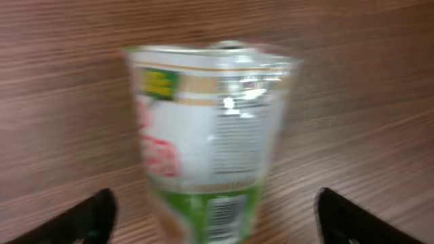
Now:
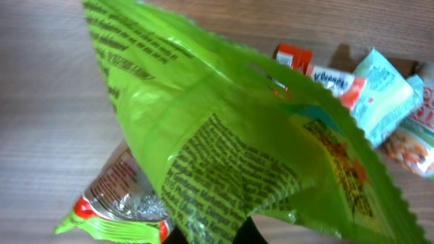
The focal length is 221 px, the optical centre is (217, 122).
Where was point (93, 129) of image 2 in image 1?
out of view
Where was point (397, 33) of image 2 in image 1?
[95, 29]
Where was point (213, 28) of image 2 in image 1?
out of view
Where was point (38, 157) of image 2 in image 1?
out of view
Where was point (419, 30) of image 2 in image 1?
[132, 16]
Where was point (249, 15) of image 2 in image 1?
out of view
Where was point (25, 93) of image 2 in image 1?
out of view
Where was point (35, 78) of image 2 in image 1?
out of view
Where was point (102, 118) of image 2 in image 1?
out of view
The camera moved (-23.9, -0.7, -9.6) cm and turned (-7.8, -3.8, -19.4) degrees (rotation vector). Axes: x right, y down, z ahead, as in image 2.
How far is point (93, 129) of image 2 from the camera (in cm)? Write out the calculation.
In image 1: out of view, so can't triangulate
Estimated depth ≈ 22.3 cm
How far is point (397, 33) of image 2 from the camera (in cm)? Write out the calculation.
In image 1: (95, 29)
Lens distortion: small
Without the rotation = (95, 29) rotated by (7.8, 3.8, 19.4) degrees = (149, -41)
Disparity in x = 149 - 397 = -248 px
Pixels from centre = 149 - 217 = -68 px
Depth = (focal length * move right - pixels from centre * move ahead) / disparity = (221 * (-23.9) - (-68) * (-9.6)) / (-248) = (-5281.9 - 652.8) / (-248) = -5934.7 / (-248) = 23.9 cm
